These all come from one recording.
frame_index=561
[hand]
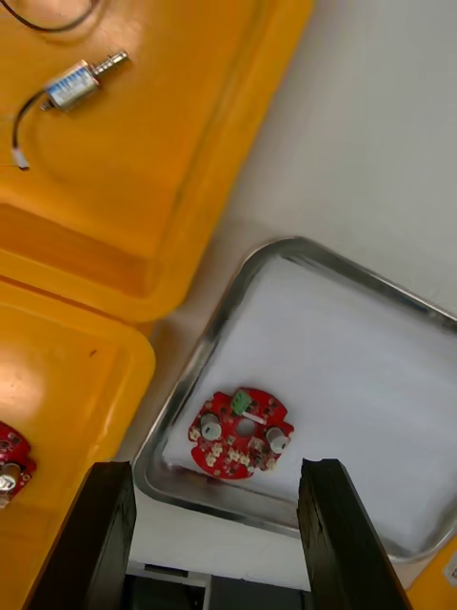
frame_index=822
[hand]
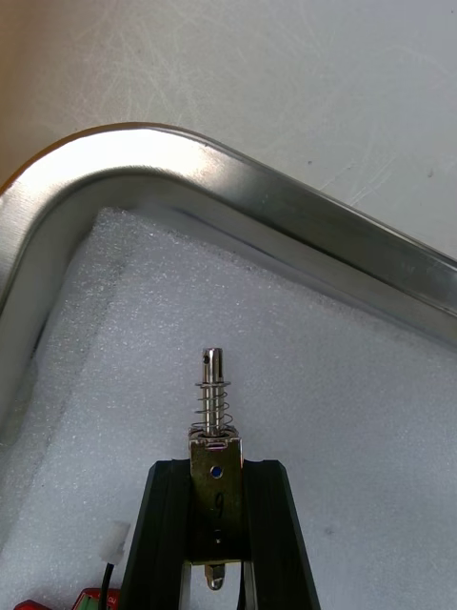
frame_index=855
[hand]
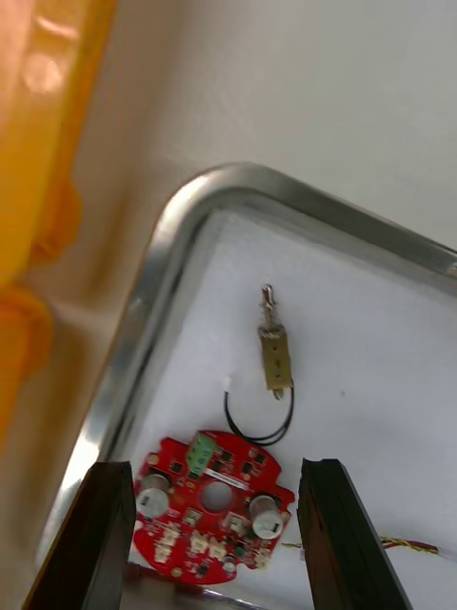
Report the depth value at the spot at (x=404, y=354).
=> approximately 8.1 inches
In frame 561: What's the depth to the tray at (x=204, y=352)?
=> approximately 10.9 inches
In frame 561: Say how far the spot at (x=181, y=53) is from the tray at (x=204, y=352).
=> approximately 7.8 inches
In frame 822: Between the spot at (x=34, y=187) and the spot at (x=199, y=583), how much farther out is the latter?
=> approximately 1.7 inches
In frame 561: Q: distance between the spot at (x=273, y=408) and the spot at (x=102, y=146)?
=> approximately 9.8 inches
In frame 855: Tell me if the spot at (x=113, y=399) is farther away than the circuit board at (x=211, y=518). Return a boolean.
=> false
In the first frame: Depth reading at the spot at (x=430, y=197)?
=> approximately 11.2 inches
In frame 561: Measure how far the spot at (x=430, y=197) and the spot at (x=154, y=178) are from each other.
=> approximately 8.2 inches
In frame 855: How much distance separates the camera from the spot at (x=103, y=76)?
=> approximately 6.9 inches
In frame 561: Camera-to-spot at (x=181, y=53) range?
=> approximately 9.0 inches
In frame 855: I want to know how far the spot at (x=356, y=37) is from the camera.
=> approximately 6.9 inches
